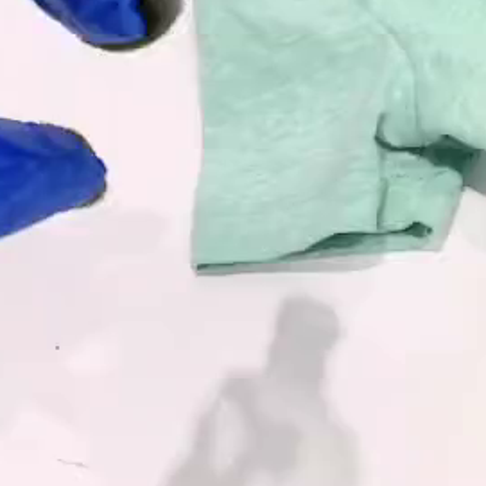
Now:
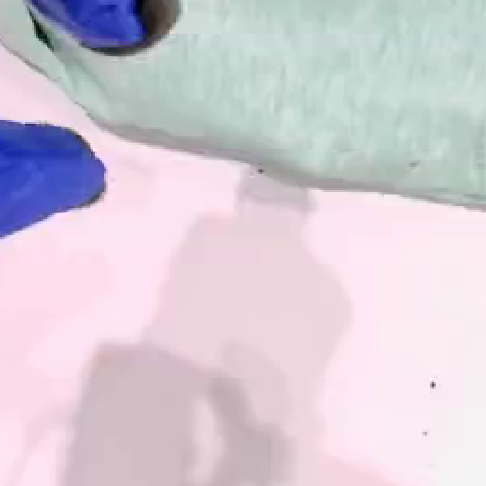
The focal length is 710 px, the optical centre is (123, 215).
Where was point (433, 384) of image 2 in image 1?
out of view
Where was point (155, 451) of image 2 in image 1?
out of view
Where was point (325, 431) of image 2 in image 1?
out of view
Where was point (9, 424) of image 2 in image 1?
out of view
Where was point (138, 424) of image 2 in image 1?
out of view
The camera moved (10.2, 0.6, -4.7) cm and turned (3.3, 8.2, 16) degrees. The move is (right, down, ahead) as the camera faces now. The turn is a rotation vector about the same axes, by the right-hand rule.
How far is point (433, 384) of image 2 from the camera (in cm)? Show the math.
Match in image 1: out of view, so can't triangulate
Depth ≈ 13.1 cm
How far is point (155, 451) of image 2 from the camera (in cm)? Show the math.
Match in image 1: out of view, so can't triangulate
Depth ≈ 16.2 cm
